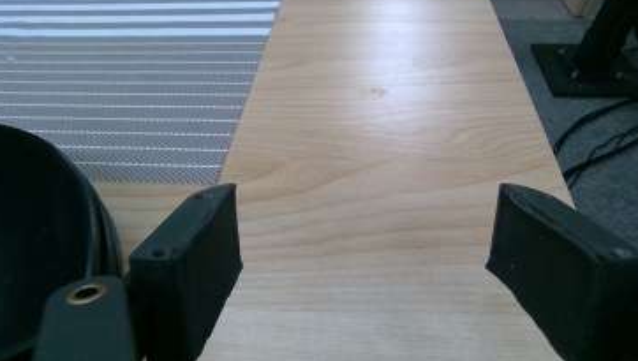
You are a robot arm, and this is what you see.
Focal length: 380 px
> Assess if the pan seen at (23, 238) is at a larger distance from the camera than point (208, 161).
nope
> How far away does point (571, 298) sit from the point where this was shot, in millimeters?
69 millimetres
> Please compute the straight-line distance between the pan seen at (23, 238) and point (330, 346). Give it in millimeters.
142 millimetres
> Which is the more distant of point (217, 261) and point (108, 37)?
point (108, 37)
> nearer the camera? point (330, 346) or point (607, 272)
point (607, 272)
> Q: distance between point (217, 261) and point (571, 298), in millimeters?
72 millimetres
> Say the depth of point (527, 354). Give it in millimeters.
141 millimetres
